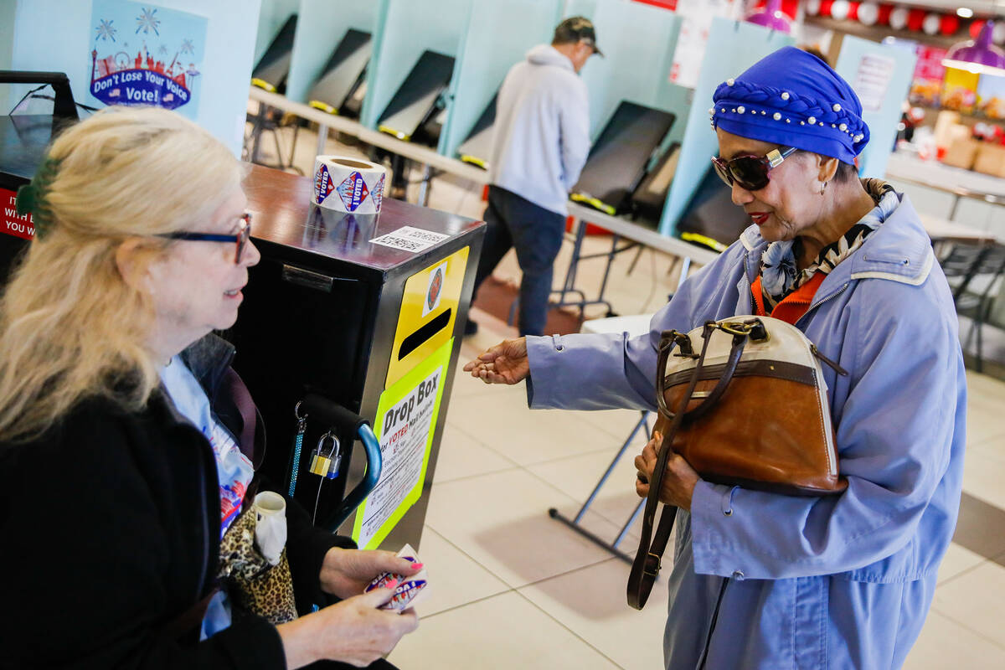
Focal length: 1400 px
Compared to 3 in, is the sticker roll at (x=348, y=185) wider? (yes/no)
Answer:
Yes
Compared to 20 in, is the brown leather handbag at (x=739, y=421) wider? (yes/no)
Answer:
No
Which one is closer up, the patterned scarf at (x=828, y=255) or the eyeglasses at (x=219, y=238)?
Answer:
The eyeglasses
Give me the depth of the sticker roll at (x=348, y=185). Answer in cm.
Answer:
266.8 cm
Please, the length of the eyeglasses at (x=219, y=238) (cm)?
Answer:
13.6 cm
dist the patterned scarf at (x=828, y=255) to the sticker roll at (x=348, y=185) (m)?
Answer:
0.905 m
